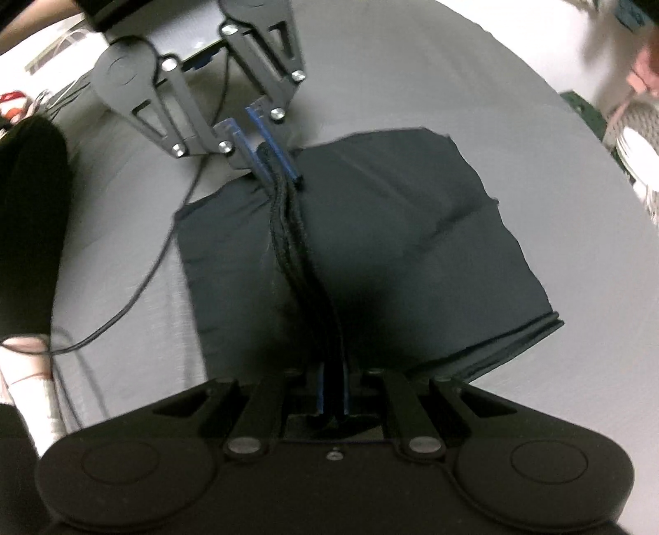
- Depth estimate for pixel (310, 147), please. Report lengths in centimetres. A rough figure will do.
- 24 centimetres.
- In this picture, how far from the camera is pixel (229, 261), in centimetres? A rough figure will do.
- 21 centimetres.
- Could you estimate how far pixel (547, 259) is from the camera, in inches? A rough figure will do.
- 8 inches.
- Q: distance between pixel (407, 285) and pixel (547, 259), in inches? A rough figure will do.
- 5 inches.
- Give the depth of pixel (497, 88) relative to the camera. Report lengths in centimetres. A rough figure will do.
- 27 centimetres.
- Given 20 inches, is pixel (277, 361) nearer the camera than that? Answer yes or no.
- Yes.
